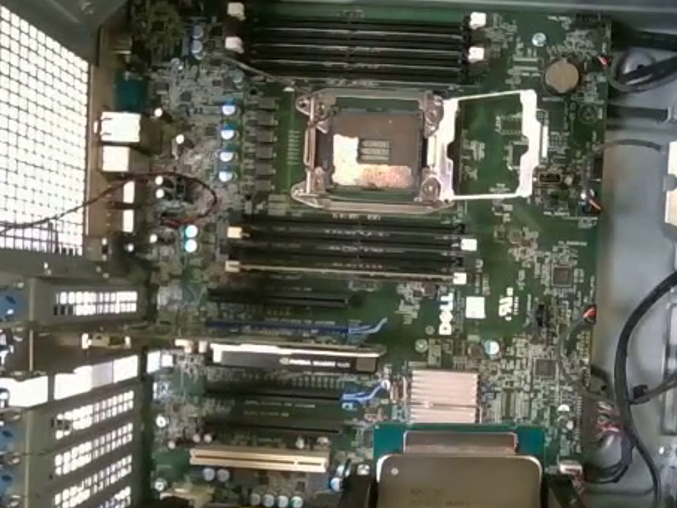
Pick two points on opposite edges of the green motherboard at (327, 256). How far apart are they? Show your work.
Physical span ≈ 28.4 cm
Edges: (148, 251), (594, 264)
Span in pixels = √((594 - 148)² + (264 - 251)²) = 446 px
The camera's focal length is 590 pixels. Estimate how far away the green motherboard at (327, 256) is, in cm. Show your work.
Distance = focal length · physical span / span in pixels = 590 · 28.4 / 446 = 37.6 cm
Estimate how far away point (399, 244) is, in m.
0.370
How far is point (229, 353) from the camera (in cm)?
30.8
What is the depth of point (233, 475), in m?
0.377
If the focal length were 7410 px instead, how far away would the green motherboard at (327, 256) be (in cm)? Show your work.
Distance = focal length · physical span / span in pixels = 7410 · 28.4 / 446 = 471.8 cm
